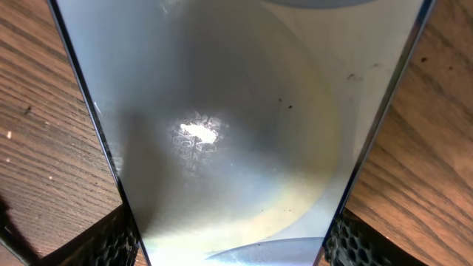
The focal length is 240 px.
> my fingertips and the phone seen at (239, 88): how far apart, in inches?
2.2 in
